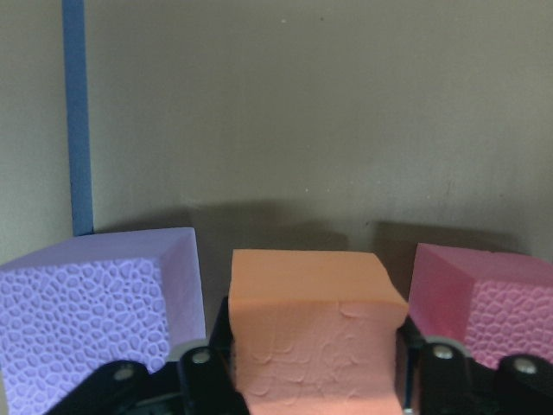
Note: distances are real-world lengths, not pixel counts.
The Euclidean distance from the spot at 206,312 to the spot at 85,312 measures 7 centimetres.
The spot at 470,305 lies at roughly 15 centimetres from the camera.
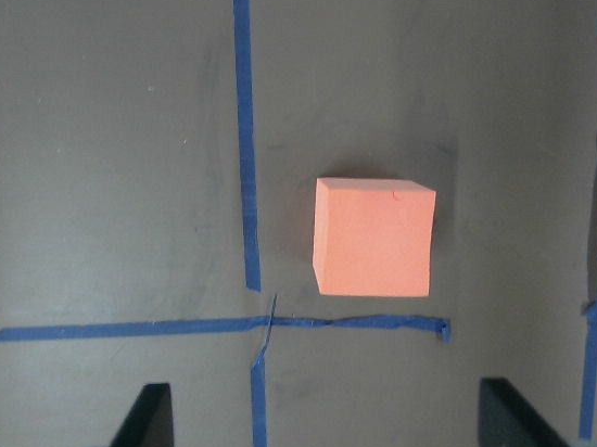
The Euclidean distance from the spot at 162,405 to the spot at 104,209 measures 22 centimetres.
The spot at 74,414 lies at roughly 35 centimetres from the camera.
